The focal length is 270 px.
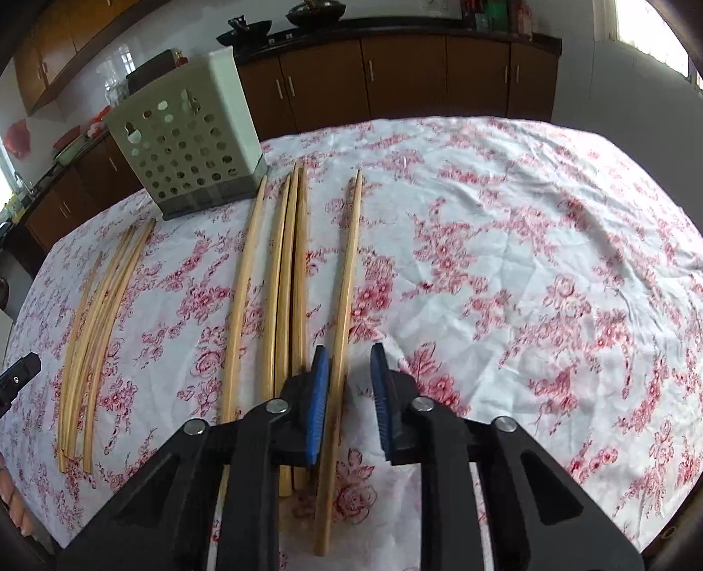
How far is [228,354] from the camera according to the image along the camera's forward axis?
0.448 ft

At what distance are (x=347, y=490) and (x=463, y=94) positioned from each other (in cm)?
159.1

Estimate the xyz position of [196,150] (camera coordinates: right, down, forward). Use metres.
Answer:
(-0.137, -0.119, 0.193)

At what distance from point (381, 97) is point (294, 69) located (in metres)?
0.45

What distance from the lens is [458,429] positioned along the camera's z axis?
0.217 ft

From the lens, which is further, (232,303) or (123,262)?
(123,262)

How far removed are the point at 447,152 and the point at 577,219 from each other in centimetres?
14.7

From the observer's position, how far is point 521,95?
1.04 metres

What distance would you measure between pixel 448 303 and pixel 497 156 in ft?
0.68

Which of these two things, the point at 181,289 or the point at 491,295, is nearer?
the point at 491,295

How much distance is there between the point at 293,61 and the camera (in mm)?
926

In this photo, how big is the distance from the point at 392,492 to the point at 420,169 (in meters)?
0.25

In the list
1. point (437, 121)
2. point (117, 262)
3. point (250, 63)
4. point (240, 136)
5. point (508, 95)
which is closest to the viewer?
point (240, 136)

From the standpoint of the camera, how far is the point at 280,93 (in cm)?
104.6

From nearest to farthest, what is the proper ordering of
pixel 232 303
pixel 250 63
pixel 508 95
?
pixel 232 303 < pixel 250 63 < pixel 508 95

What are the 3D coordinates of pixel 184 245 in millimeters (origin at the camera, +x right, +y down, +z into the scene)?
(-150, -36, 213)

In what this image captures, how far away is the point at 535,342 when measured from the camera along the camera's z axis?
0.394ft

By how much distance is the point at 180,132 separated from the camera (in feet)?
0.57

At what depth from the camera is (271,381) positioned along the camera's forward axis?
0.13 m

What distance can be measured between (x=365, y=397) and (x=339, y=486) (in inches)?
1.75

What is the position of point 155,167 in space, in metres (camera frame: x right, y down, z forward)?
(-0.190, -0.114, 0.196)

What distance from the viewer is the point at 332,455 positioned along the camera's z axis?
10.4cm

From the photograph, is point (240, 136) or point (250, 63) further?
point (250, 63)
